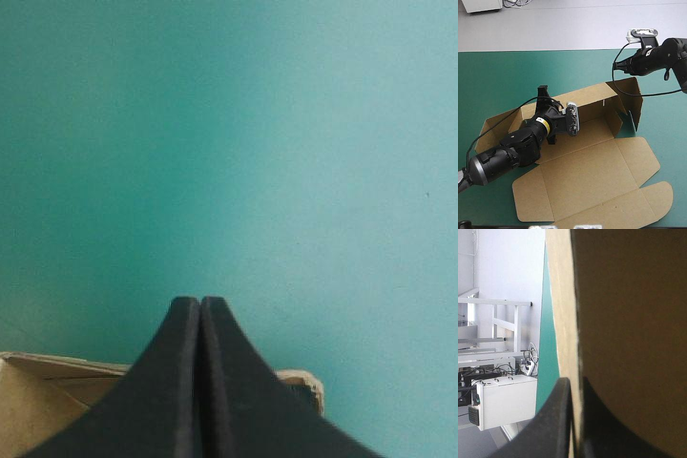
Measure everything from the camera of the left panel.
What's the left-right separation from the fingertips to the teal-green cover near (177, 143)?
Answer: left by 1.6 centimetres
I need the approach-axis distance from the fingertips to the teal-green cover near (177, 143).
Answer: 26.6 centimetres
